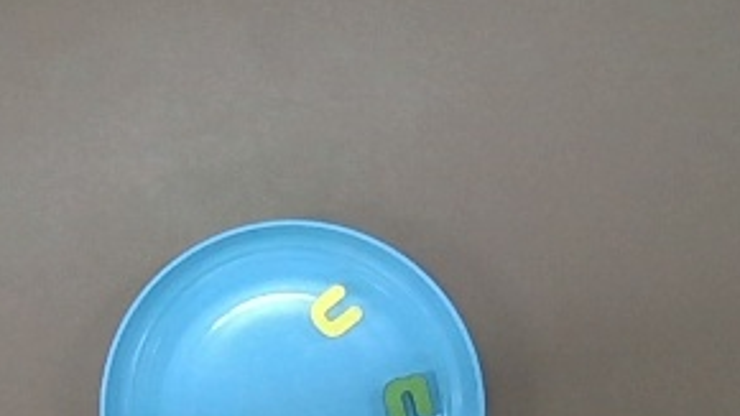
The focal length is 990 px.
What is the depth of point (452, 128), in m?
0.533
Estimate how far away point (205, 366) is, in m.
0.531
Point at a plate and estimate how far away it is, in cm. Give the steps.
Position in the image: (292, 376)
Edge pixels: (103, 410), (483, 410)
Size in the image = 483 - 103 = 380 px
Actual size ≈ 19.7 cm
Distance = focal length * actual size / size in the image = 990 * 19.7 / 380 = 51.3 cm
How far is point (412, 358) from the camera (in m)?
0.524
